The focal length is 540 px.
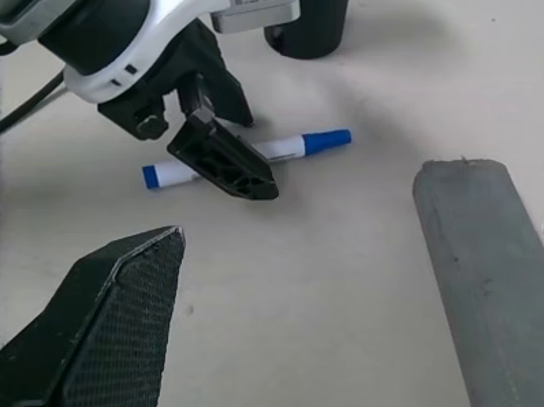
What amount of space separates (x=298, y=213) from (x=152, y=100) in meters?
0.099

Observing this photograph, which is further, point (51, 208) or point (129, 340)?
point (51, 208)

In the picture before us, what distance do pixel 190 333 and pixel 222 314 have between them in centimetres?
1.7

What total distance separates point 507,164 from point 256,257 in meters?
0.169

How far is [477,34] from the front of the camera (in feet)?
1.399

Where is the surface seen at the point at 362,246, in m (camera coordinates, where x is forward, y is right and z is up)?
(0.289, 0.049, -0.023)

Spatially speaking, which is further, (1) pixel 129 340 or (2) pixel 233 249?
(2) pixel 233 249

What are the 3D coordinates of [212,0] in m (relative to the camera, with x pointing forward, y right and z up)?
(0.247, -0.026, 0.091)

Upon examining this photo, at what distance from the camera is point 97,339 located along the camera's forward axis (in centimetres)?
6.8

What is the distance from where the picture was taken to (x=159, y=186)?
31.9cm

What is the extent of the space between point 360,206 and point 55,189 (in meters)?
0.177

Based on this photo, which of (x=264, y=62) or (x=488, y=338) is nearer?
(x=488, y=338)

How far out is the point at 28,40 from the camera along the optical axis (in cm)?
23.1

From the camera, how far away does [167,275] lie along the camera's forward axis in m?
0.098

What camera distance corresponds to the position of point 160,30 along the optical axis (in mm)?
248

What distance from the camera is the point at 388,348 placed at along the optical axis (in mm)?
249

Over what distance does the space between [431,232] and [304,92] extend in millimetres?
151

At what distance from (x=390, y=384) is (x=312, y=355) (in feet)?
0.122

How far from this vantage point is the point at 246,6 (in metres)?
0.256

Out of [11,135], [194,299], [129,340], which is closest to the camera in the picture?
[129,340]

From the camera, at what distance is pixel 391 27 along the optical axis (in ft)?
1.425

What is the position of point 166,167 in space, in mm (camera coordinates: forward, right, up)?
(321, -61, 21)

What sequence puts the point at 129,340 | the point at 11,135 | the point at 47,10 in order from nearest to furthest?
the point at 129,340 < the point at 47,10 < the point at 11,135
